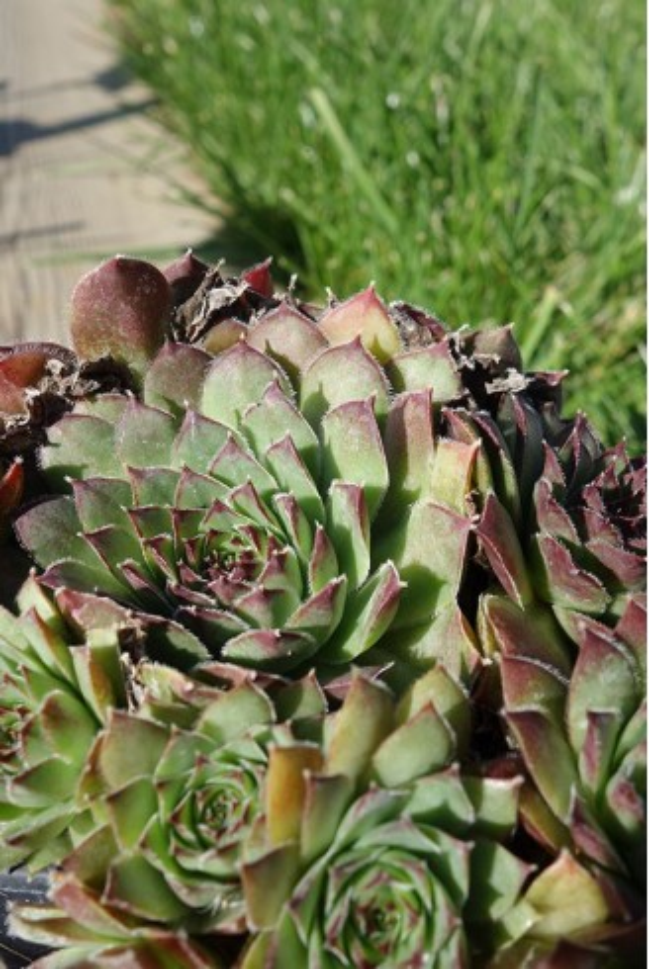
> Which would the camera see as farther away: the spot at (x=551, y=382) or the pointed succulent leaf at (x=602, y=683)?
the spot at (x=551, y=382)
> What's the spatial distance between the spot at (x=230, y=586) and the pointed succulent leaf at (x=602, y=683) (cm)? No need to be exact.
7 cm
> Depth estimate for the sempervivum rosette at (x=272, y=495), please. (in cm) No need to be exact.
35 cm
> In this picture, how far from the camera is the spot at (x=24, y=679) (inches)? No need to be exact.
13 in
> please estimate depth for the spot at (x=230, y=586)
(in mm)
340 mm
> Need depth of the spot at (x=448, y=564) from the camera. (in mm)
352 mm
